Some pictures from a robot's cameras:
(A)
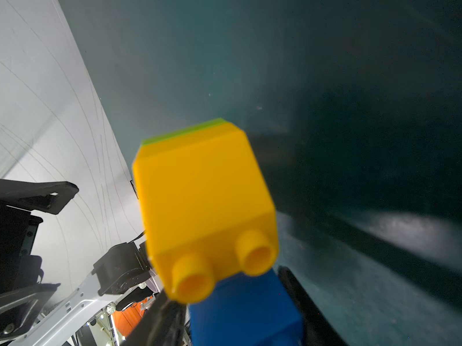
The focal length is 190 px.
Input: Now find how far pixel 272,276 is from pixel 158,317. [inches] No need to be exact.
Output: 2
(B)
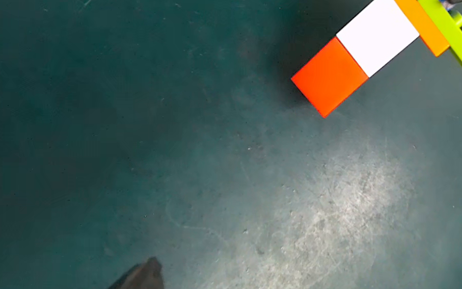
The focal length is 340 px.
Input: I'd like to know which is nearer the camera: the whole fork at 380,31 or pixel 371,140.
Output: whole fork at 380,31
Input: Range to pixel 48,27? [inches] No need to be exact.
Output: 8
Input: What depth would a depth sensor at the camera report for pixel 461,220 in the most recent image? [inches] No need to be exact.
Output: 10
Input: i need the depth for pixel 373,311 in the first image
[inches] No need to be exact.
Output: 4
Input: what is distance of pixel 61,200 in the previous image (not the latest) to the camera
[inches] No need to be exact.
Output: 10
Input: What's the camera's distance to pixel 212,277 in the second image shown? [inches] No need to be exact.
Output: 9
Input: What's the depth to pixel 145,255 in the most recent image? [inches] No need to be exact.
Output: 9
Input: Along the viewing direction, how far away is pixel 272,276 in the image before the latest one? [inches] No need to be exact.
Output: 3
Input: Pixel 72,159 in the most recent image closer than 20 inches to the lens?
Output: Yes
